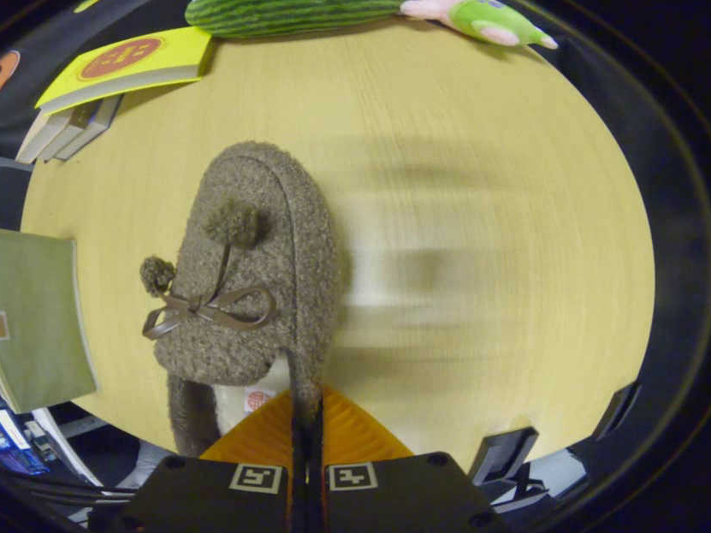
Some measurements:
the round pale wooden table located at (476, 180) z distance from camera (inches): 7.7
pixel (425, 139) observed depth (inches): 7.9
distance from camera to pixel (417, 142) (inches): 8.0
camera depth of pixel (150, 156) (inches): 9.4
